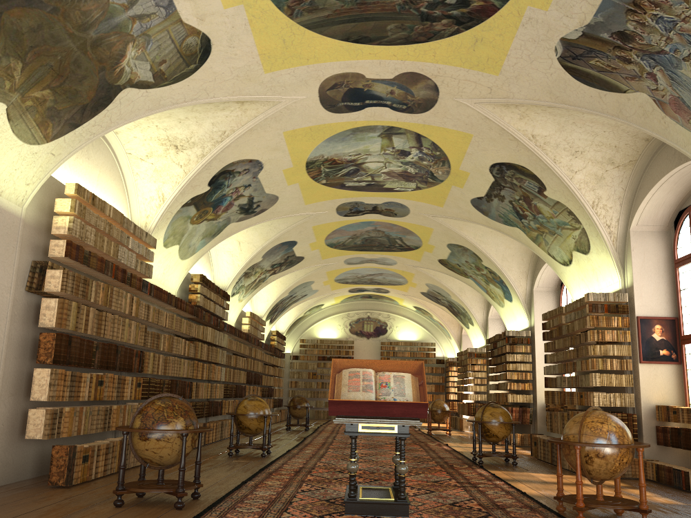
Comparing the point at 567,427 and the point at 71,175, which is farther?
the point at 71,175

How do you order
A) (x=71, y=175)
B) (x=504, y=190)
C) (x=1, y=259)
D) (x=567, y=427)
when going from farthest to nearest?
(x=504, y=190), (x=71, y=175), (x=1, y=259), (x=567, y=427)

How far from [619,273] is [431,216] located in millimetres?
7228

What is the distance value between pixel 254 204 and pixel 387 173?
384 cm

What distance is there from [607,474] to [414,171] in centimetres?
1022

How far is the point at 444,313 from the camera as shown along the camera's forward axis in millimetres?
36172

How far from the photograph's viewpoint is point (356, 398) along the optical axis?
7.64 meters

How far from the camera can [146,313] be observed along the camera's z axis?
13345 millimetres

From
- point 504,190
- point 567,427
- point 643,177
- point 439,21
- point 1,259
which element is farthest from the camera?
point 504,190

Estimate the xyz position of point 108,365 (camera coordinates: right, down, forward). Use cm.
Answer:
(-441, 199, 1136)

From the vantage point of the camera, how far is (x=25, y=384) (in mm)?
9776

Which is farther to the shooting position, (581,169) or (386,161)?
(386,161)

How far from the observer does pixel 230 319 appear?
24.1 meters

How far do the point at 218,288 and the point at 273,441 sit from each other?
5.17 m

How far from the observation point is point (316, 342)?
38.0 m

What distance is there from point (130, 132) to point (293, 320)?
25125 millimetres

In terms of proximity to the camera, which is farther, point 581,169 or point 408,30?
point 581,169

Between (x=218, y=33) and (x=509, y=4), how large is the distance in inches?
177

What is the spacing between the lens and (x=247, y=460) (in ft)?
44.5

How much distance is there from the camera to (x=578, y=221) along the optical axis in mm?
14308

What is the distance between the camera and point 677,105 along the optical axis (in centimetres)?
926

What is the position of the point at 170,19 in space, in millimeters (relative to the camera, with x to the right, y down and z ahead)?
(-2566, -3498, 9019)

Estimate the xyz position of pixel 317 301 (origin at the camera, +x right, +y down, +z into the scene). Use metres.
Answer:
(-1.63, 2.51, 36.13)
